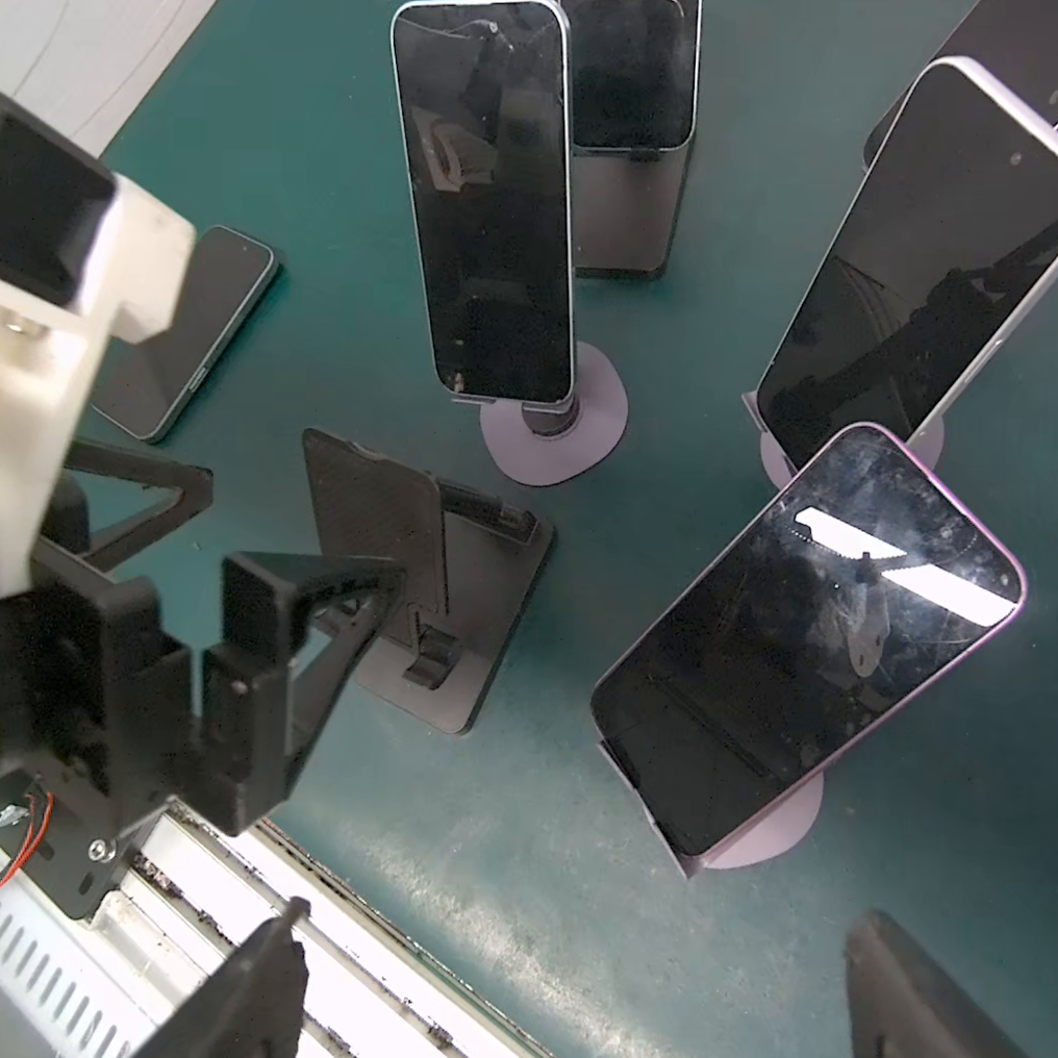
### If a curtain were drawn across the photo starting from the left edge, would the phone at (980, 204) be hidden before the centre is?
no

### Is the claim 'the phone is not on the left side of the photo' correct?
yes

